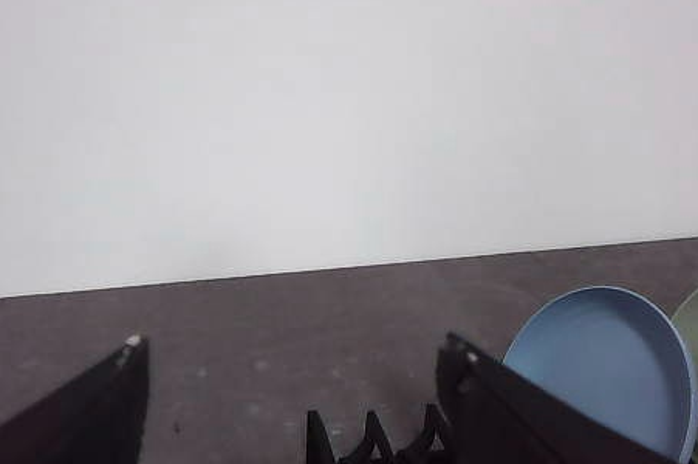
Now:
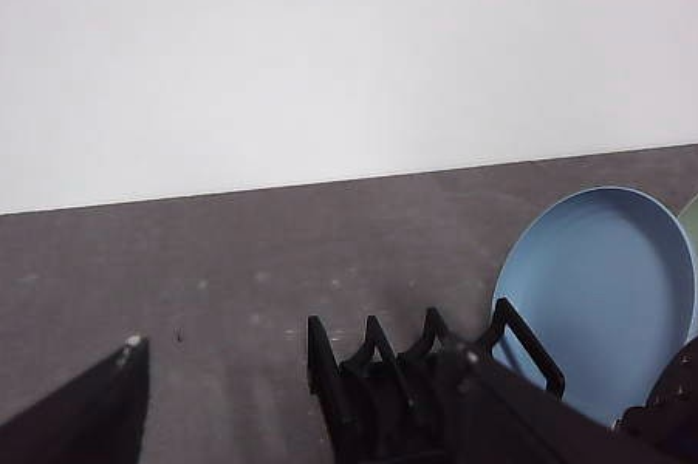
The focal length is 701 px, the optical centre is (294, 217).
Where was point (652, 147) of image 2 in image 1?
[649, 240]
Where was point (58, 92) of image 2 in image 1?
[68, 179]
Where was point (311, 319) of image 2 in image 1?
[311, 414]
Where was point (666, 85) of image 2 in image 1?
[660, 180]
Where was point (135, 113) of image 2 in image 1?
[142, 200]
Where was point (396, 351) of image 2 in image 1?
[396, 449]
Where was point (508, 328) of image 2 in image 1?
hidden
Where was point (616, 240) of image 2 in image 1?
[614, 340]
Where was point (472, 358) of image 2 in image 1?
on the gripper
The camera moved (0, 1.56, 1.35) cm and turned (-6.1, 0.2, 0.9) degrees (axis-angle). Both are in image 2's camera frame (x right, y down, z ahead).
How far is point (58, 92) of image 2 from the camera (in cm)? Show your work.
In image 1: (68, 179)
Lens distortion: small
Corrected for the turn = (68, 179) rotated by (6.1, -0.2, -0.9) degrees = (62, 107)
Disparity in y = 107 − 92 = 15 px
Pixels from centre = 107 − 217 = -110 px
Depth = (focal length × move down − pixels from centre × move ahead) / disparity = (701 × 1.56 − (-110) × 1.35) / 15 = (1093.56 − (-148.5)) / 15 = 1242.06 / 15 = 82.8 cm
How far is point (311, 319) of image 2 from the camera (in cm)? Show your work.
In image 1: (311, 414)
Lens distortion: small
Corrected for the turn = (311, 414) rotated by (6.1, -0.2, -0.9) degrees = (311, 335)
Disparity in y = 335 − 319 = 16 px
Pixels from centre = 335 − 217 = 118 px
Depth = (focal length × move down − pixels from centre × move ahead) / disparity = (701 × 1.56 − 118 × 1.35) / 16 = (1093.56 − 159.3) / 16 = 934.26 / 16 = 58.4 cm
